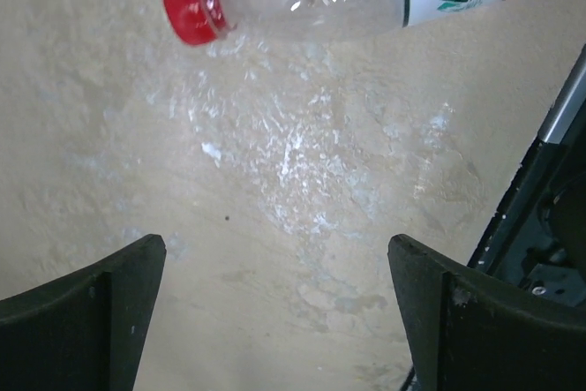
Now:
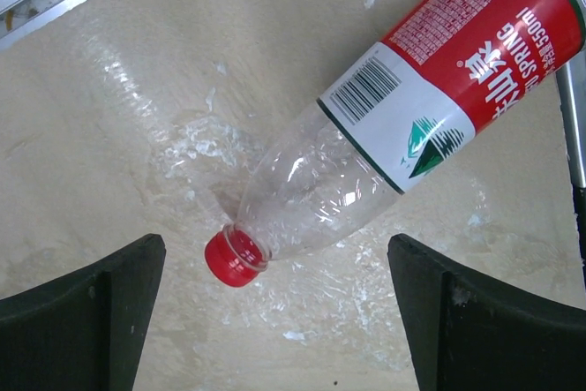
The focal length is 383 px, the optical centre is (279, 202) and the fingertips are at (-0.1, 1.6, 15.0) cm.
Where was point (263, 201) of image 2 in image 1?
out of view
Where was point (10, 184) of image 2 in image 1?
out of view
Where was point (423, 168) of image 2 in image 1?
out of view
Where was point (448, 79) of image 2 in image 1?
out of view
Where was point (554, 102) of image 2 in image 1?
[582, 37]
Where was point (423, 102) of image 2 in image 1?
out of view
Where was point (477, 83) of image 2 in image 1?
out of view
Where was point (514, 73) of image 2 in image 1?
out of view
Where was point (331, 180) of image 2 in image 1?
out of view
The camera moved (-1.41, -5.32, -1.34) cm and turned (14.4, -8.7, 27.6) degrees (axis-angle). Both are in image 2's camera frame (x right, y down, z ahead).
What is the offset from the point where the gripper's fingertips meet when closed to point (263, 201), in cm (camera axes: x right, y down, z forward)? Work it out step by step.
Match in image 1: out of view, so can't triangulate
Depth by eye ≈ 18.5 cm
Right of the camera = (x - centre x) * depth / focal length = (263 - 279) * 18.5 / 383 = -0.8 cm
Down from the camera = (y - centre y) * depth / focal length = (201 - 202) * 18.5 / 383 = 0.0 cm
From the fingertips = (right, down, depth) - fingertips = (-0.8, 0.0, 18.5) - (-0.1, 1.6, 15.0) = (-0.7, -1.6, 3.5) cm
Between the fingers? no
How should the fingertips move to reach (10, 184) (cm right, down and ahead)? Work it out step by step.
Match in image 1: out of view, so can't triangulate
Depth by eye ≈ 22.9 cm
Right of the camera ≈ -16.4 cm
Down from the camera ≈ -1.2 cm
From the fingertips = (right, down, depth) - fingertips = (-16.4, -1.2, 22.9) - (-0.1, 1.6, 15.0) = (-16.3, -2.8, 7.9) cm
Between the fingers? no
